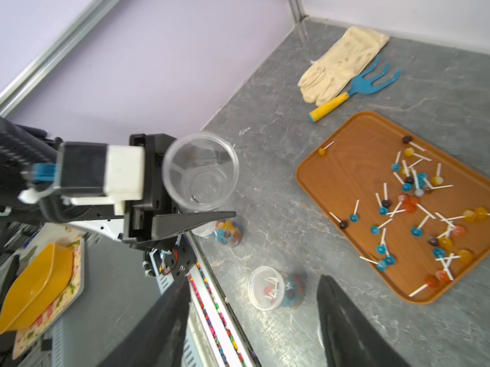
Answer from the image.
The estimated width of the brown tray is 8.8 inches.
Relative to the camera, the brown tray sits at a depth of 18.5 inches.
The scattered candies at column 411, row 206 and the brown tray at column 343, row 165 are 5.5 inches apart.
The estimated depth of the scattered candies from the camera is 14.7 inches.
